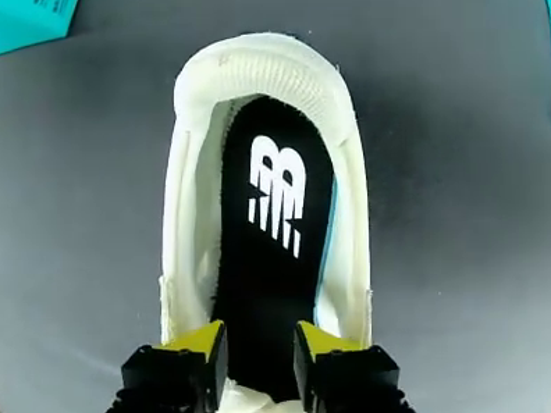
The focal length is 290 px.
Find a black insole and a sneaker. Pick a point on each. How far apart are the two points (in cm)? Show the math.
Black insole: pixel (276, 162), depth ≈ 13.8 cm
Sneaker: pixel (266, 245), depth ≈ 15.1 cm
Offset across the image ≈ 4.1 cm
Depth offset = 15.1 - 13.8 = 1.3 cm
Distance = √(offset across the image² + depth offset²) = √(4.1² + 1.3²) = 4.3 cm
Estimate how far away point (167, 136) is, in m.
0.176
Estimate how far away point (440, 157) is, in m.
0.171
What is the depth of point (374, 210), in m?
0.183
